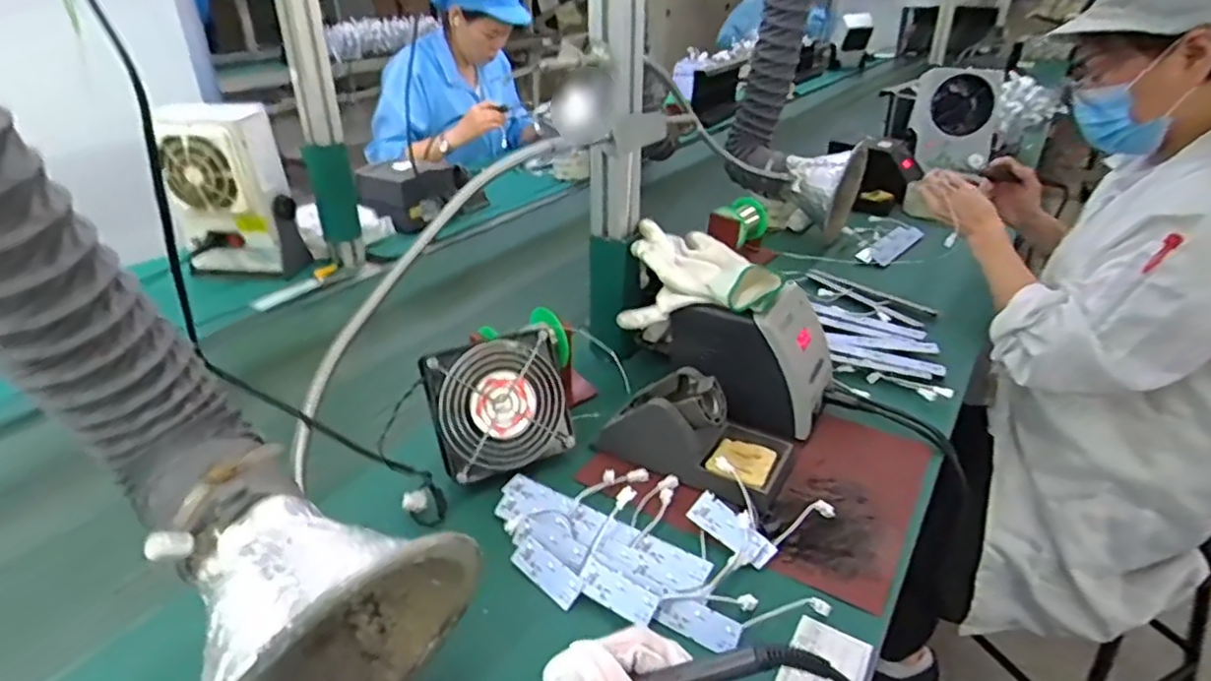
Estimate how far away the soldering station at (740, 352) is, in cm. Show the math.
Opposite edges: (671, 358), (831, 359)
Real size ≈ 16.9 cm
Size in pixels = sqrt((831 - 671)^2 + (359 - 358)^2) = 160 px
Focal length ≈ 650 px
Depth = focal length * real size / size in pixels = 650 * 16.9 / 160 = 68.7 cm
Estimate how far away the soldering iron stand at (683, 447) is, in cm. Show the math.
Opposite edges: (627, 403), (791, 467)
Real size ≈ 16.7 cm
Size in pixels = sqrt((791 - 627)^2 + (467 - 403)^2) = 176 px
Depth = focal length * real size / size in pixels = 650 * 16.7 / 176 = 61.7 cm
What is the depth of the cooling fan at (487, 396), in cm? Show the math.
Opposite edges: (433, 424), (565, 389)
Real size ≈ 12.7 cm
Size in pixels = sqrt((565 - 433)^2 + (424 - 389)^2) = 137 px
Depth = focal length * real size / size in pixels = 650 * 12.7 / 137 = 60.3 cm
